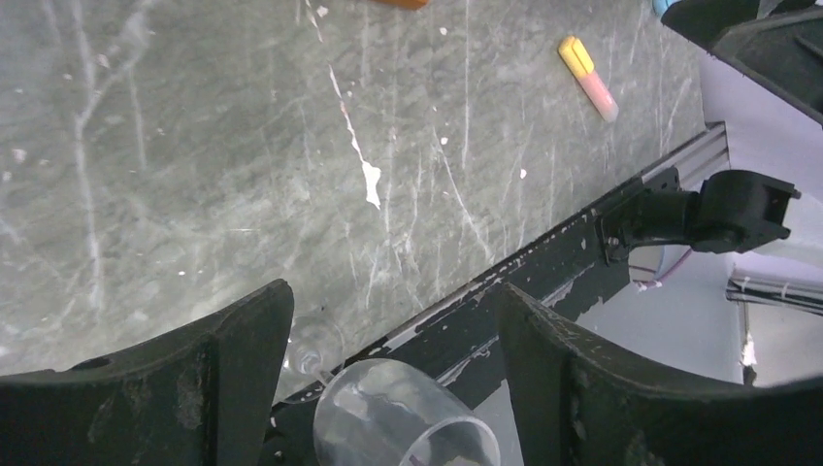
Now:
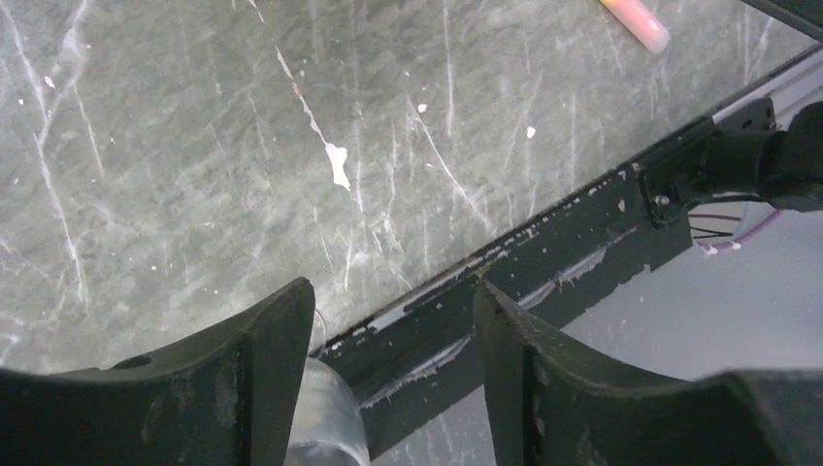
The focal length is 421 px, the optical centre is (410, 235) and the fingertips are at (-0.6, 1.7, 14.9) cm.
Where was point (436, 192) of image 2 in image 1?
[449, 218]
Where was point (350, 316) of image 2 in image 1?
[368, 335]
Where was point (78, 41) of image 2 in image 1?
[142, 25]
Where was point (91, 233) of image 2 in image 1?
[119, 229]
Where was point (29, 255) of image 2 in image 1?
[41, 249]
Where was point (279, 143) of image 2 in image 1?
[322, 156]
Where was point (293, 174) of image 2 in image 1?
[331, 187]
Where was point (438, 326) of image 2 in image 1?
[443, 347]
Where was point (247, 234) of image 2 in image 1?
[282, 244]
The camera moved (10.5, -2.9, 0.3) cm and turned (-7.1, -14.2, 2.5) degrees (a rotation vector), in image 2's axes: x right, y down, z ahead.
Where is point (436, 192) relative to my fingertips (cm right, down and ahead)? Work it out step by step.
In image 1: (449, 218)
Lens distortion: small
With the camera's turn undone = (449, 218) rotated by (7.1, 14.2, -2.5) degrees = (558, 158)
Parallax in x = 558 - 436 = 122 px
Pixels from centre = 558 - 410 = 148 px
Depth = (focal length × move right - pixels from centre × move ahead) / parallax = (421 × 10.5 - 148 × 0.3) / 122 = (4420.5 - 44.4) / 122 = 4376.1 / 122 = 35.9 cm
Right of the camera = (x - centre x) × depth / focal length = (436 - 410) × 35.9 / 421 = 2.2 cm
Down from the camera = (y - centre y) × depth / focal length = (192 - 235) × 35.9 / 421 = -3.7 cm
Offset = (right, down, depth) - fingertips = (2.2, -3.7, 35.9) - (-0.6, 1.7, 14.9) = (2.8, -5.4, 21.0) cm
Between the fingers? no
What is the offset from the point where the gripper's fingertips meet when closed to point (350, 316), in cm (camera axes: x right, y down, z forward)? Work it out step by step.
In image 1: (368, 335)
Lens distortion: small
With the camera's turn undone = (368, 335) rotated by (7.1, 14.2, -2.5) degrees = (476, 281)
Parallax in x = 476 - 350 = 126 px
Pixels from centre = 476 - 410 = 66 px
Depth = (focal length × move right - pixels from centre × move ahead) / parallax = (421 × 10.5 - 66 × 0.3) / 126 = (4420.5 - 19.8) / 126 = 4400.7 / 126 = 34.9 cm
Right of the camera = (x - centre x) × depth / focal length = (350 - 410) × 34.9 / 421 = -5.0 cm
Down from the camera = (y - centre y) × depth / focal length = (316 - 235) × 34.9 / 421 = 6.7 cm
Offset = (right, down, depth) - fingertips = (-5.0, 6.7, 34.9) - (-0.6, 1.7, 14.9) = (-4.4, 5.0, 20.0) cm
Between the fingers? no
